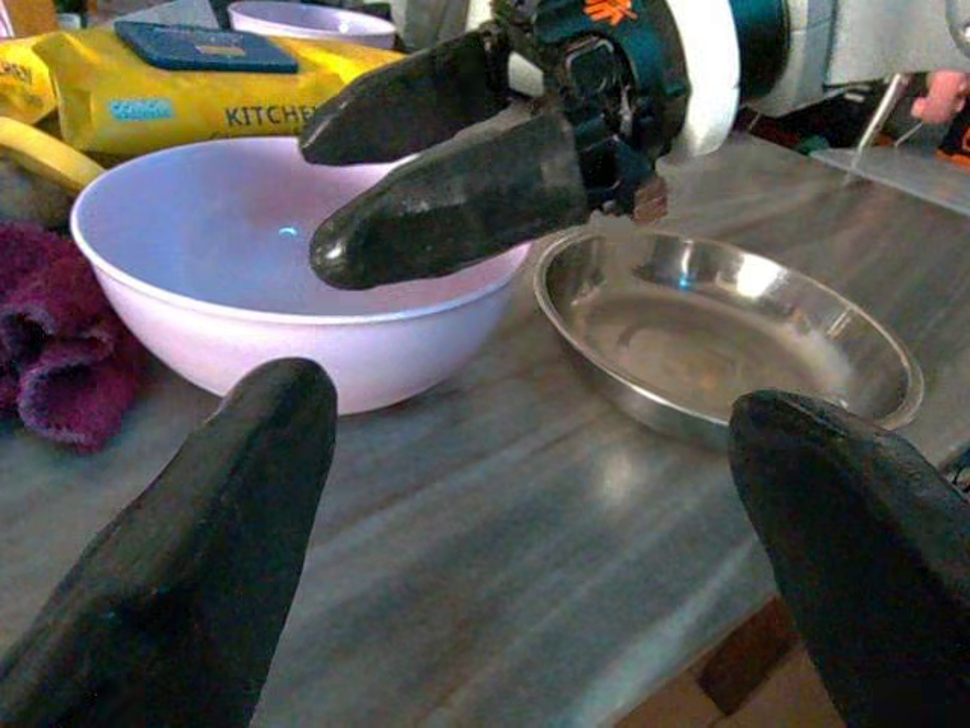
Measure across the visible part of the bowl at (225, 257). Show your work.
True span: about 12.6 cm
Edges: (71, 215), (490, 331)
Span in the image = sqrt((490 - 71)^2 + (331 - 215)^2) = 435 px
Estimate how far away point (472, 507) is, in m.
0.193
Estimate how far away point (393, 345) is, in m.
0.164
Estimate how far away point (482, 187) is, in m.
0.126
